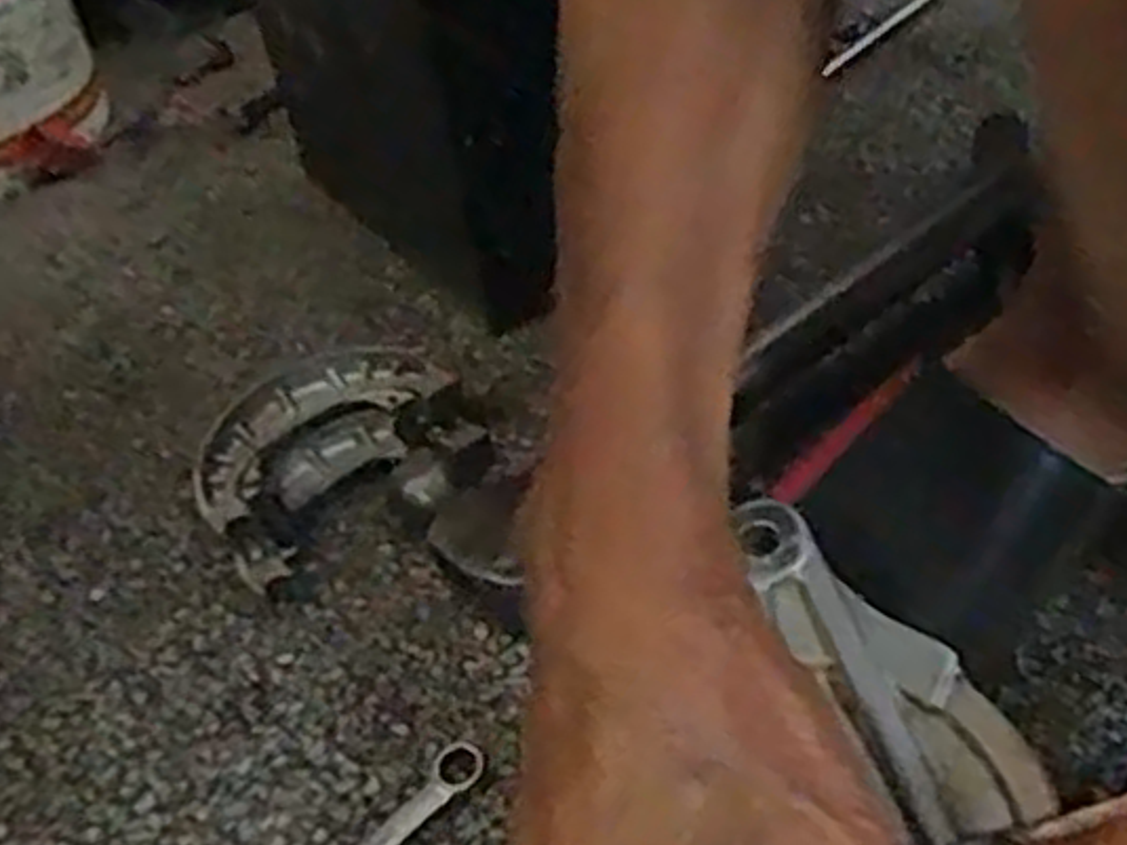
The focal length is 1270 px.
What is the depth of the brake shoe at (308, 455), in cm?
46.8
